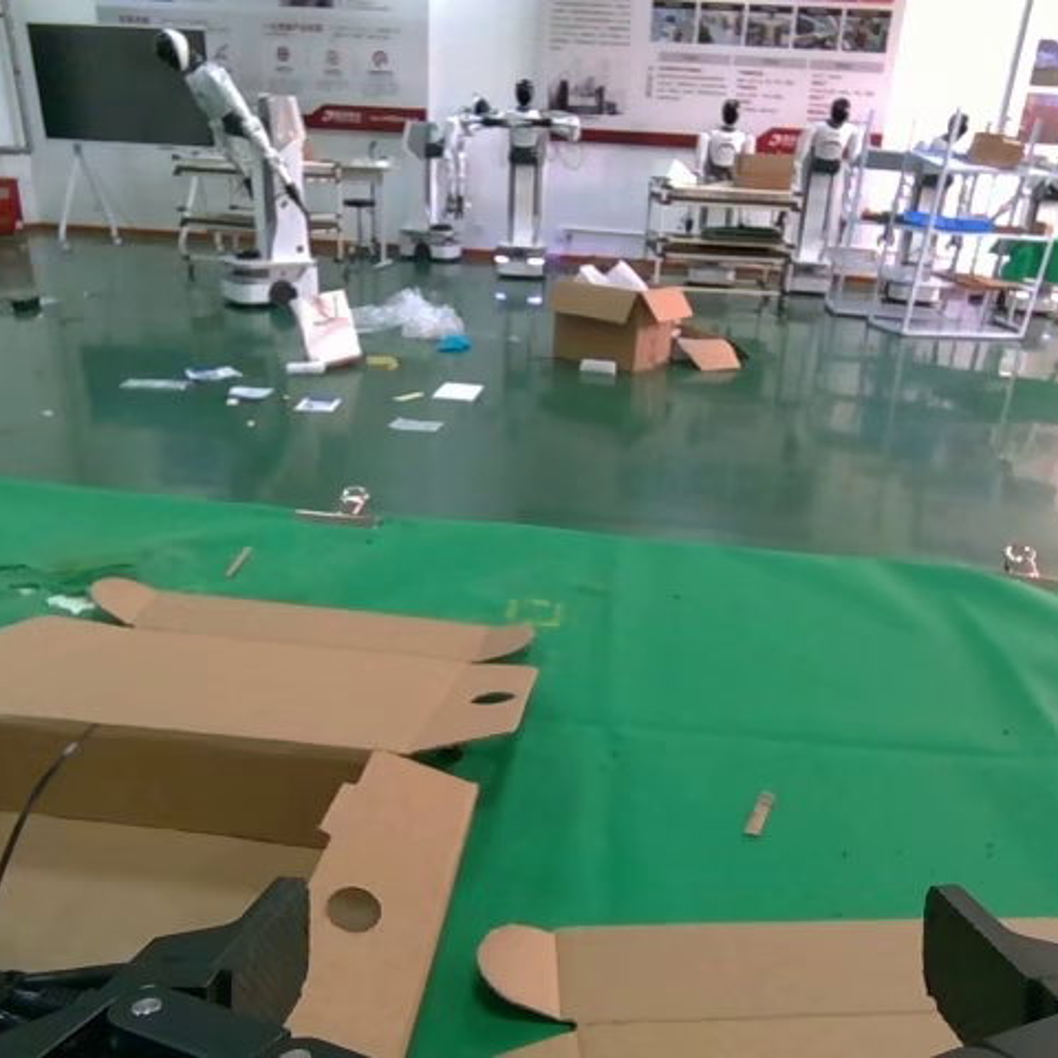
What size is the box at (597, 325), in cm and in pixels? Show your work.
Real span ≈ 56.5 cm
Opposite edges: (556, 322), (672, 332)
Span in pixels = √((672 - 556)² + (332 - 322)²) = 116 px
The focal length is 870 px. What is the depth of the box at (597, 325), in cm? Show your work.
Depth = focal length · real span / span in pixels = 870 · 56.5 / 116 = 423.8 cm
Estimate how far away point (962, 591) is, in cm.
68.6
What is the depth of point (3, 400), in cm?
331.7
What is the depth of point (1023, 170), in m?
4.52
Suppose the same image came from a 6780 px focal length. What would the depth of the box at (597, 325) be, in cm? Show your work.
Depth = focal length · real span / span in pixels = 6780 · 56.5 / 116 = 3302.3 cm
